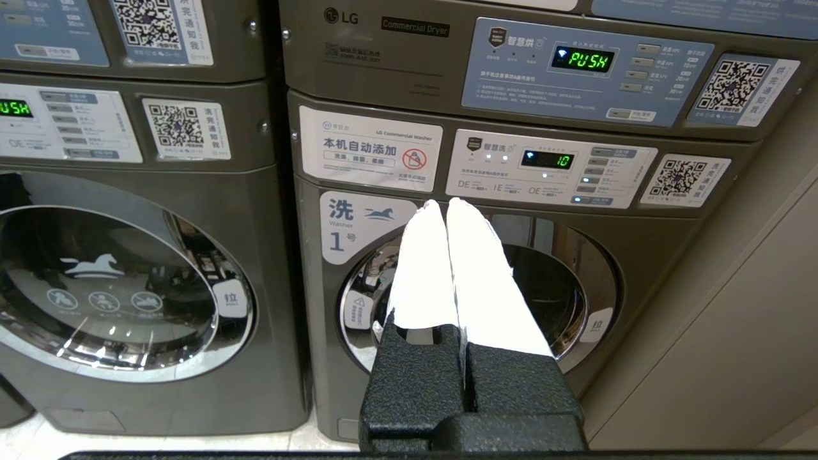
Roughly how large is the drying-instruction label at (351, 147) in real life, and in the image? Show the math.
True size ≈ 18.7 cm
Endpoints: (302, 140), (437, 160)
Size in pixels = √((437 − 302)² + (160 − 140)²) = 136 px
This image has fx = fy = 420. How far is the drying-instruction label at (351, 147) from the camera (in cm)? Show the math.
Distance from the camera = focal length × true size ÷ size in pixels = 420 × 18.7 ÷ 136 = 57.8 cm
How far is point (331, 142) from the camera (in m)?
0.564
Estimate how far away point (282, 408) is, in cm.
106.7
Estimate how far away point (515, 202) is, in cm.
61.3
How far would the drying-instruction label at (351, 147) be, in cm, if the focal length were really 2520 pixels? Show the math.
Distance from the camera = focal length × true size ÷ size in pixels = 2520 × 18.7 ÷ 136 = 346.5 cm
